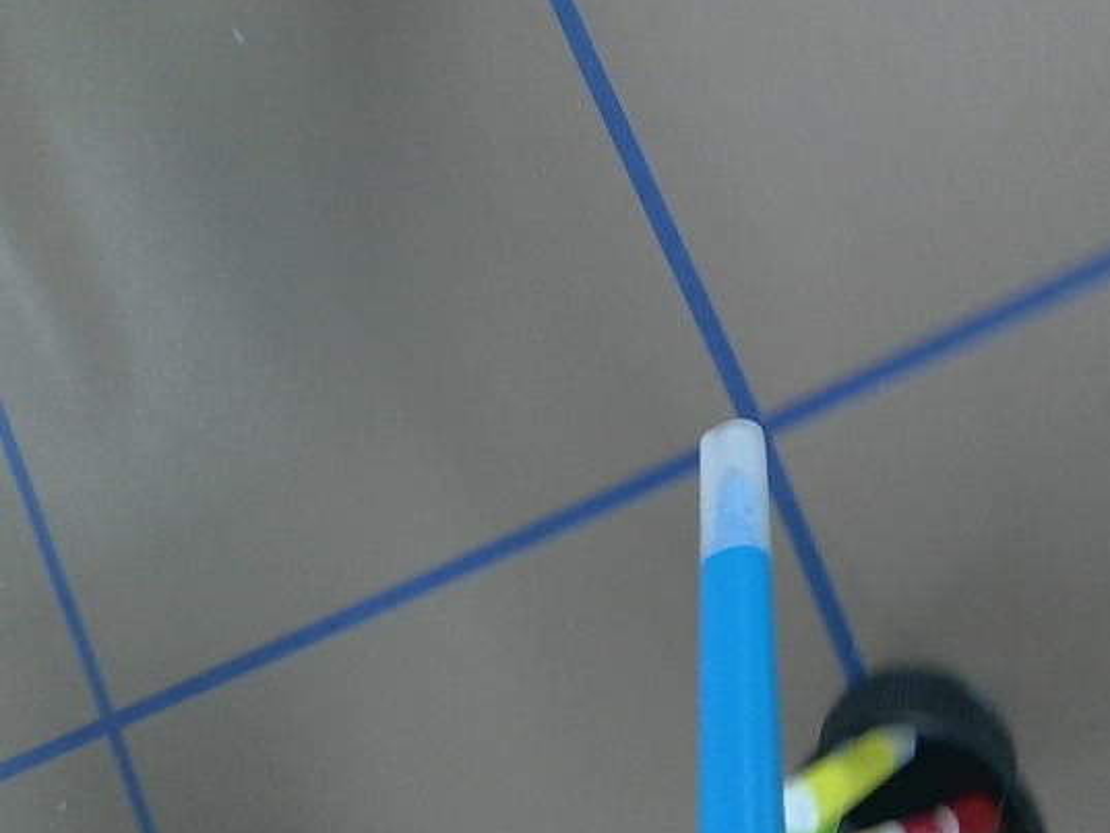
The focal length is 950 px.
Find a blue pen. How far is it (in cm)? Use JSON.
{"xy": [741, 817], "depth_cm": 16.0}
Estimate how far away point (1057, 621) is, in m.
0.397
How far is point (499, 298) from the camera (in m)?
0.459
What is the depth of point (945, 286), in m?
0.403
